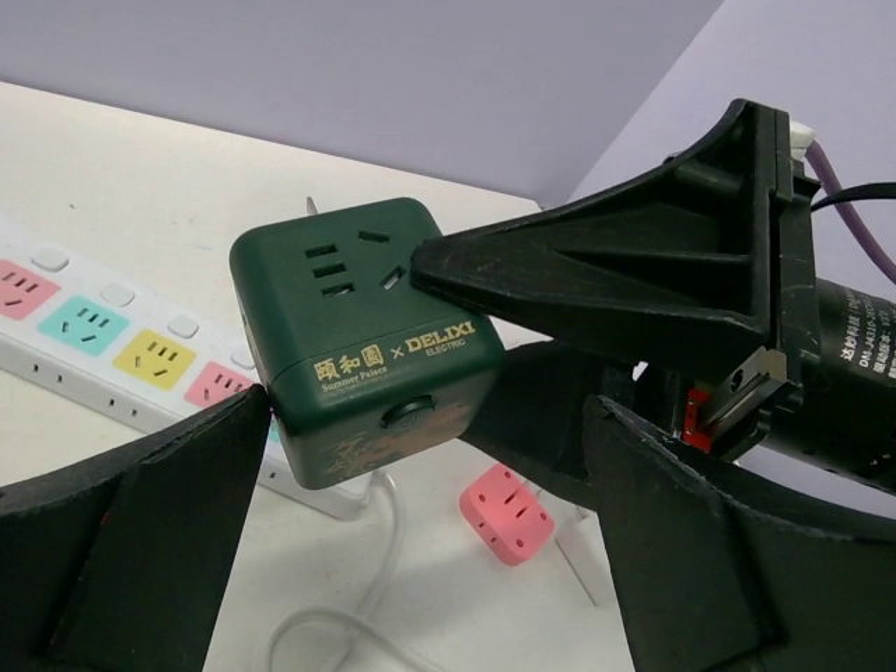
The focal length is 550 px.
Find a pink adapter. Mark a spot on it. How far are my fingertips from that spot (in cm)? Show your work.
Where the fingertips would meet: at (424, 404), depth ≈ 14.9 cm
Pink adapter: at (499, 507), depth ≈ 39.3 cm
Ahead = object depth − fingertip depth = 39.3 − 14.9 = 24.4 cm
Right of the fingertips ≈ 4.4 cm
Down from the fingertips ≈ 10.3 cm
Distance = √(ahead² + right² + down²) = √(24.4² + 4.4² + 10.3²) = 26.8 cm
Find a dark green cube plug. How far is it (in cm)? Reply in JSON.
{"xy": [378, 371], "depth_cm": 12.3}
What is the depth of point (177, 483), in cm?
10.1
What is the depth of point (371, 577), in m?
0.329
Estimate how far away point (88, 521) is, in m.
0.077
